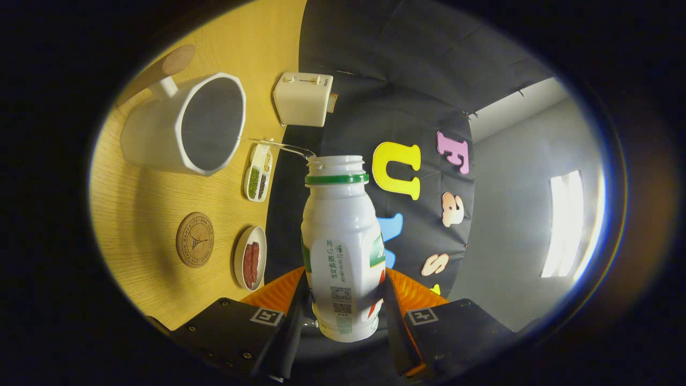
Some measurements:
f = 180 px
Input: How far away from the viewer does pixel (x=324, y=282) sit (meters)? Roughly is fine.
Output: I'd estimate 0.09 m.
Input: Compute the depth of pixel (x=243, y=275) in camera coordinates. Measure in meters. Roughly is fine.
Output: Around 0.34 m.
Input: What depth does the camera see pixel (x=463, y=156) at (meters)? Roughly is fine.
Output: Maybe 0.96 m.
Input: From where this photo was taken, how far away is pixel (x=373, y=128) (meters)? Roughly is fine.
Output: Looks like 0.84 m.
